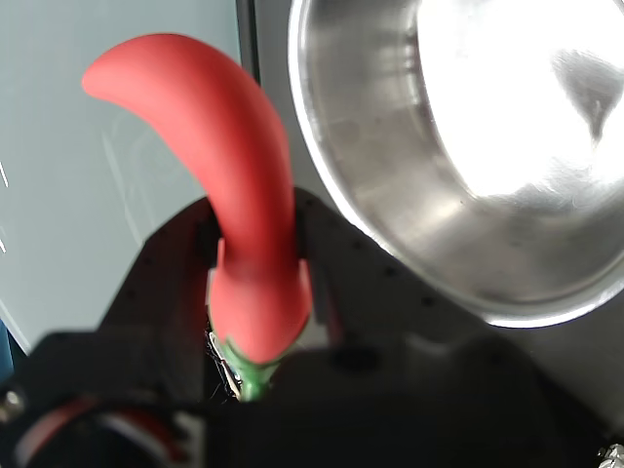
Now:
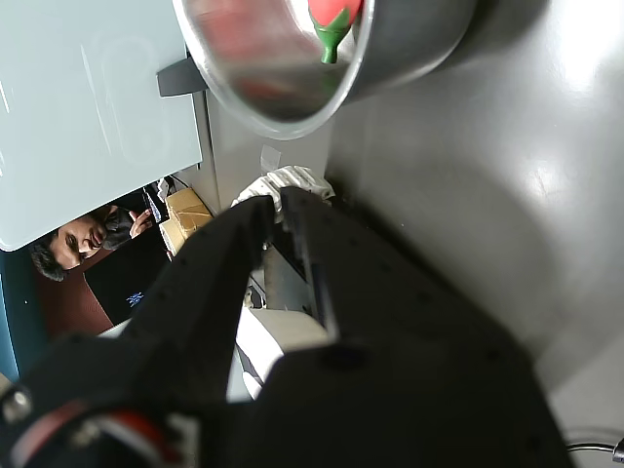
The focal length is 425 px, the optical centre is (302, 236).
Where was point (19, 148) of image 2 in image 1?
[64, 272]
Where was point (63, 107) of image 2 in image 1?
[114, 225]
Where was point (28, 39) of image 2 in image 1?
[66, 141]
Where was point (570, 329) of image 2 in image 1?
out of view
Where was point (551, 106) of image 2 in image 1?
out of view
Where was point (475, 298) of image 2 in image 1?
[594, 405]
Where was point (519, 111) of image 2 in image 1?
out of view
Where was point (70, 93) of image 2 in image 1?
[122, 208]
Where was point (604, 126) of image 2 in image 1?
out of view
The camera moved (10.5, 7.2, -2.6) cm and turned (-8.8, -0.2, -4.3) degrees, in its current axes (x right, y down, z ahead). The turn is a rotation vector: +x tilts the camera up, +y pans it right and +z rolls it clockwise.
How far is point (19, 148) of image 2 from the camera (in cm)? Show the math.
Match in image 1: (64, 272)
Lens distortion: too large to triangulate
Depth by eye ≈ 43.2 cm
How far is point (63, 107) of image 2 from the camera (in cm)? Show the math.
Match in image 1: (114, 225)
Lens distortion: too large to triangulate
Depth by eye ≈ 44.2 cm
